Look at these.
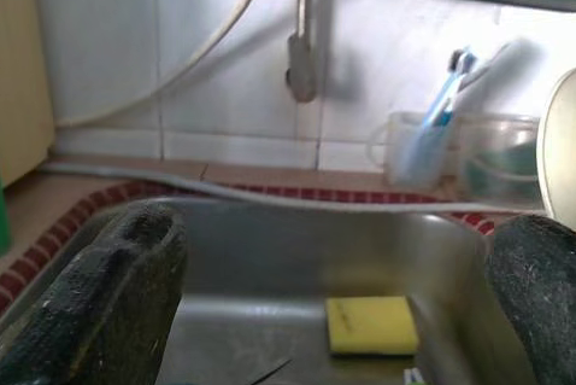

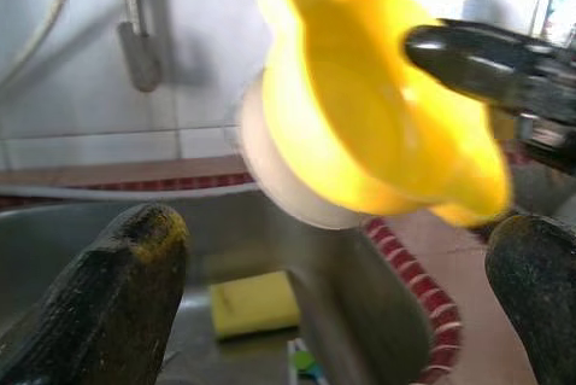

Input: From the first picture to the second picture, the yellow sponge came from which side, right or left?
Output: Right.
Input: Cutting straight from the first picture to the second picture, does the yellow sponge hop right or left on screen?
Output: Left.
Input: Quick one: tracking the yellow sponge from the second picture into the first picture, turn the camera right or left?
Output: Right.
